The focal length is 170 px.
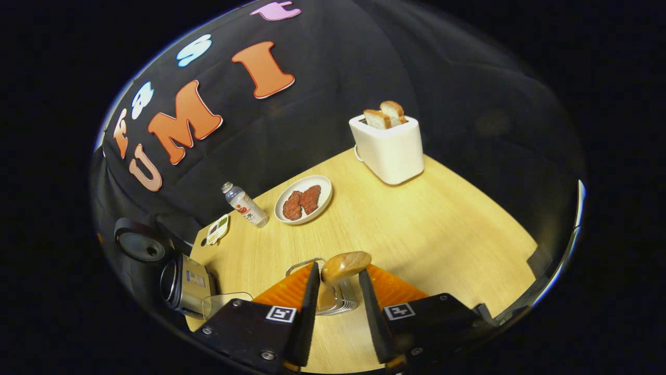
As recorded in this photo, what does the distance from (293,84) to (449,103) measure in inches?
23.88

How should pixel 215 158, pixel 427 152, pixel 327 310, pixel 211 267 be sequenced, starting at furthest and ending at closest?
pixel 427 152 → pixel 215 158 → pixel 211 267 → pixel 327 310

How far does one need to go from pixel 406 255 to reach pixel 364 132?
1.003 ft

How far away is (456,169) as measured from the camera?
62.4 centimetres

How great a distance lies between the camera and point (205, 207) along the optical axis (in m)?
0.693

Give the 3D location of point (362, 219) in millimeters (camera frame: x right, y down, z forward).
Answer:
(63, 71, 368)

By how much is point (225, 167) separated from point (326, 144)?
46.3 centimetres

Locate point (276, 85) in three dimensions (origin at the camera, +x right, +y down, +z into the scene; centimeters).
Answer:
(-21.9, -44.4, 47.9)

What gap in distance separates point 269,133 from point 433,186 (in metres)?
0.597

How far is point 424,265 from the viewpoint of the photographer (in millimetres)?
223

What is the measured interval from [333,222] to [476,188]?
0.353 meters

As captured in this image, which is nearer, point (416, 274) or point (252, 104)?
point (416, 274)

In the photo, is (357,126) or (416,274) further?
(357,126)

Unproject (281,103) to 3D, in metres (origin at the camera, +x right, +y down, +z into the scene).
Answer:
(-0.200, -0.374, 0.529)

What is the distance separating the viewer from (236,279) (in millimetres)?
357

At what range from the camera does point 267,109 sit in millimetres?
527

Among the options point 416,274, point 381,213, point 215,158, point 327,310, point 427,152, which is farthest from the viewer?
point 427,152

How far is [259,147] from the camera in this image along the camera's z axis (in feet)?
2.002

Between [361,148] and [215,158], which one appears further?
[215,158]

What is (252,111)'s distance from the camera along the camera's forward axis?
1.691 feet

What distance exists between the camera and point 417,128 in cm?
31.0

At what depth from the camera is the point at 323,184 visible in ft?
1.736

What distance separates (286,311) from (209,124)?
73.4 centimetres
